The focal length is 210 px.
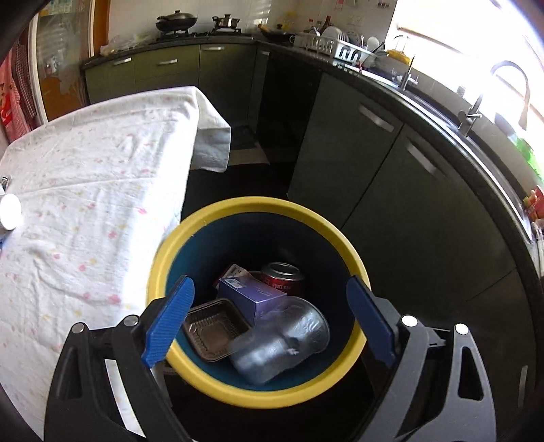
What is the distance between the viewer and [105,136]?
0.234 meters

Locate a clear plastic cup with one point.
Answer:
(282, 340)

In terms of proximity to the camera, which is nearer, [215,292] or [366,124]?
[215,292]

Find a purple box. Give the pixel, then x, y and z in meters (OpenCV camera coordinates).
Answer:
(251, 296), at (-0.021, 0.086, 0.233)

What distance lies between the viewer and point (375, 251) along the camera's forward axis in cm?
55.3

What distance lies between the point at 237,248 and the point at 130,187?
0.552ft

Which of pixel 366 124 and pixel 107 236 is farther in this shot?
pixel 366 124

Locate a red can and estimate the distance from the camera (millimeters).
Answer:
(282, 275), 278 millimeters

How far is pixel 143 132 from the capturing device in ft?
0.809

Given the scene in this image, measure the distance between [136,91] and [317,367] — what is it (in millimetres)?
1685

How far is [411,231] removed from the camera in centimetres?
42.3

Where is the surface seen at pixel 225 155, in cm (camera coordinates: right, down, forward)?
(-10.7, -16.4, 48.1)

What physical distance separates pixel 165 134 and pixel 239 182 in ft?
3.128

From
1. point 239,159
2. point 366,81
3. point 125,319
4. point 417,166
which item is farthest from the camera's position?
point 239,159

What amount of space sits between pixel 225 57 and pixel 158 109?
122.2 cm

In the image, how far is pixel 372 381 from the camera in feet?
1.899

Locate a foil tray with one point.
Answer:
[210, 328]

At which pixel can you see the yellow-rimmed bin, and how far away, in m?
[258,204], 0.256 m

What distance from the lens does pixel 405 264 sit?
448 mm

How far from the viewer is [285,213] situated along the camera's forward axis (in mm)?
262

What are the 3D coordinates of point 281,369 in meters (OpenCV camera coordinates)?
(0.012, 0.149, 0.174)

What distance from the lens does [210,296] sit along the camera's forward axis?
307 mm
